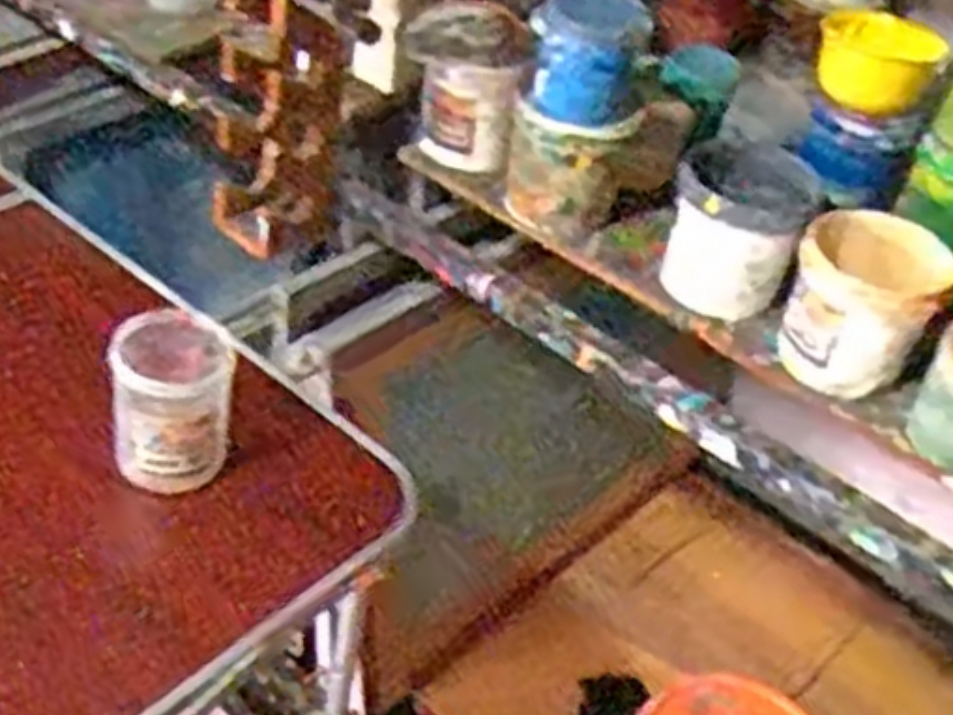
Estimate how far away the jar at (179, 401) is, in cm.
108.5
